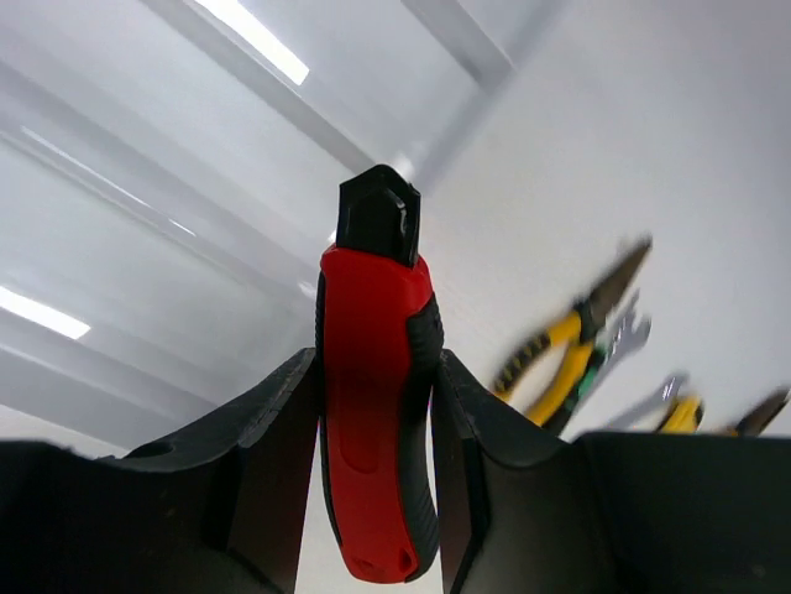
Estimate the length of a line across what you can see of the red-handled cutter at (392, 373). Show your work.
True size ~ 3.0 cm
Opposite edges: (321, 373), (433, 373)
Apparent size = 433 - 321 = 112 px
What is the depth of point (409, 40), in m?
0.24
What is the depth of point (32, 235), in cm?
21.1
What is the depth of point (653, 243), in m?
0.34
